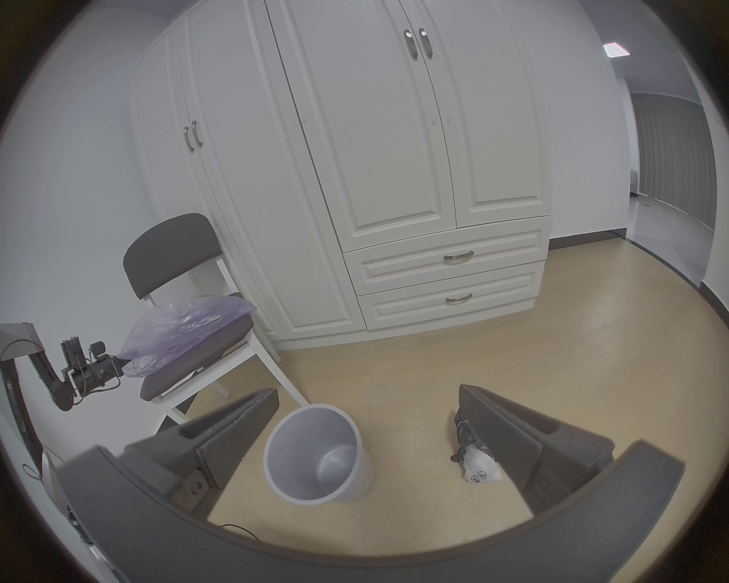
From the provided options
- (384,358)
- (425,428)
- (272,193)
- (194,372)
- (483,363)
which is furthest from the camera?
(384,358)

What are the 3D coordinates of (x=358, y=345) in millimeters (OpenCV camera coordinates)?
(-25, 251, 913)

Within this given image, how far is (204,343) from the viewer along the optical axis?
0.40 metres

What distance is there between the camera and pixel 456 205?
0.56 metres

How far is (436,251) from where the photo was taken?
2.134 feet

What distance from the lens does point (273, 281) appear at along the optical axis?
757 mm

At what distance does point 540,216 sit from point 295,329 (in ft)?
3.67

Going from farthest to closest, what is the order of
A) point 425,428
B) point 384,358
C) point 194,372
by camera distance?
point 384,358
point 425,428
point 194,372

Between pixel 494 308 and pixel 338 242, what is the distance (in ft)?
2.32

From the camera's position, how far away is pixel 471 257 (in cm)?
65.2

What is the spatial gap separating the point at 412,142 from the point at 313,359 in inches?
37.45

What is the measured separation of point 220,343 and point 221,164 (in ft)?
1.94

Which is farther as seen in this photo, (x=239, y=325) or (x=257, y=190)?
(x=257, y=190)

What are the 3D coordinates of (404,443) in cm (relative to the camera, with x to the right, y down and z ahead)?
(12.1, 45.1, 49.3)

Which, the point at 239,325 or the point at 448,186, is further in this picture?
the point at 448,186

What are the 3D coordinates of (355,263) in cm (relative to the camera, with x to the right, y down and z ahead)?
(-3.1, -10.3, 69.4)

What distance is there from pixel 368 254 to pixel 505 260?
519 millimetres

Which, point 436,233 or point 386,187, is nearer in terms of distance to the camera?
point 386,187

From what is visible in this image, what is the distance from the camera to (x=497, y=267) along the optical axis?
66.2 centimetres

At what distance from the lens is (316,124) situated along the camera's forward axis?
45.9 cm

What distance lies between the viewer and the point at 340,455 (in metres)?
0.49

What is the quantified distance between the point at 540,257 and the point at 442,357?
0.57 m

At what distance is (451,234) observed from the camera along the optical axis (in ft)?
2.02
